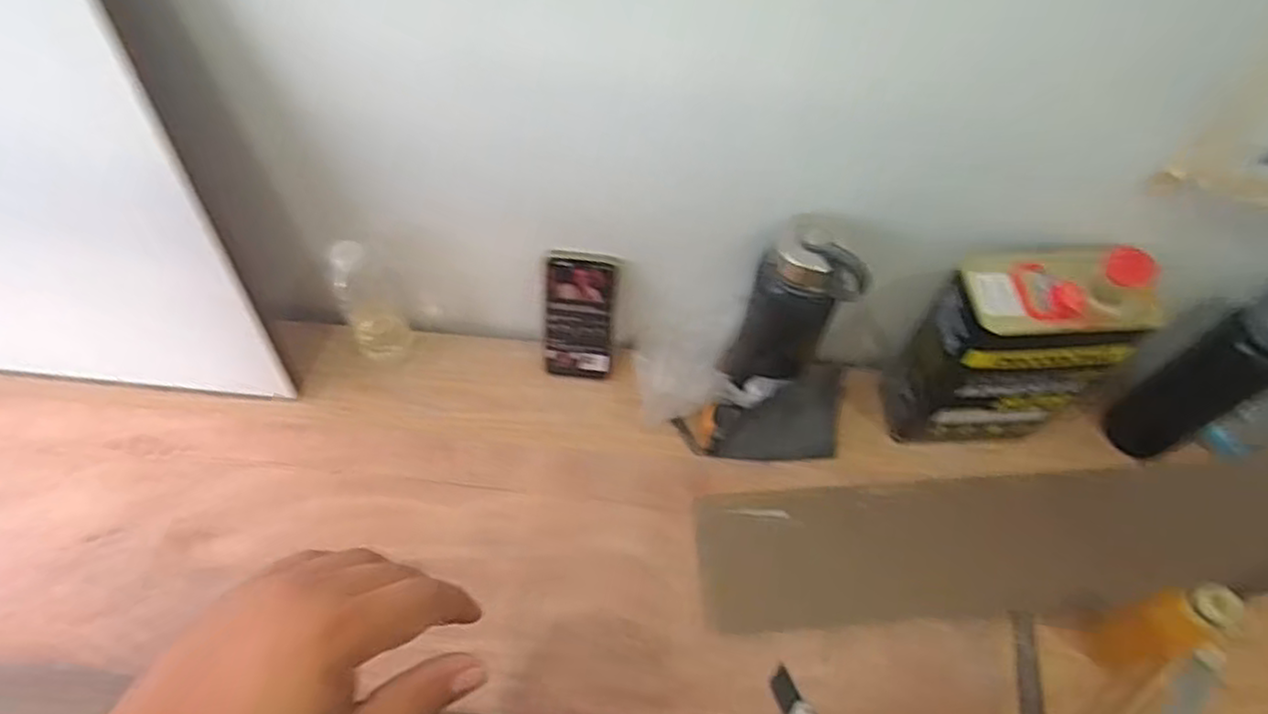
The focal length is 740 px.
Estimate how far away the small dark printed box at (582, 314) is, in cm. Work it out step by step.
Edge pixels: (583, 252), (571, 376)
Physical size ≈ 13.9 cm
Apparent size = sqrt((583 - 571)^2 + (376 - 252)^2) = 125 px
Distance from the camera = focal length * physical size / apparent size = 740 * 13.9 / 125 = 82.3 cm
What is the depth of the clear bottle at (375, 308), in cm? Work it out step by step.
Edge pixels: (343, 240), (394, 359)
Physical size ≈ 14.5 cm
Apparent size = sqrt((394 - 343)^2 + (359 - 240)^2) = 129 px
Distance from the camera = focal length * physical size / apparent size = 740 * 14.5 / 129 = 83.2 cm
